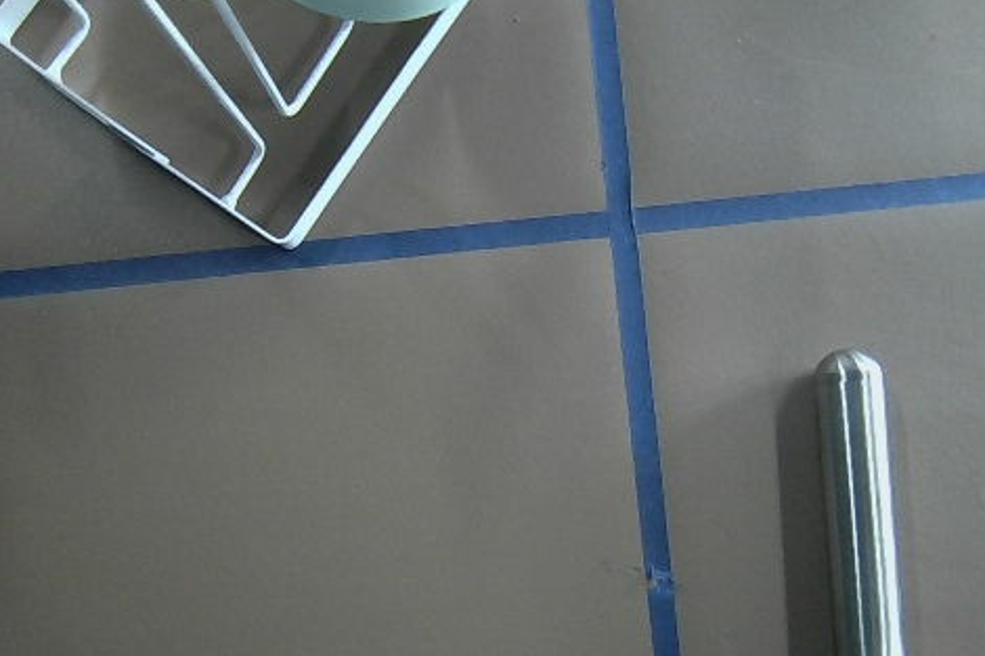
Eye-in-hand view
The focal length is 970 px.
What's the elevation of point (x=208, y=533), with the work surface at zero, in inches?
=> It's 0.0 inches up.
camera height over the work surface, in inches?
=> It's 14.2 inches up.
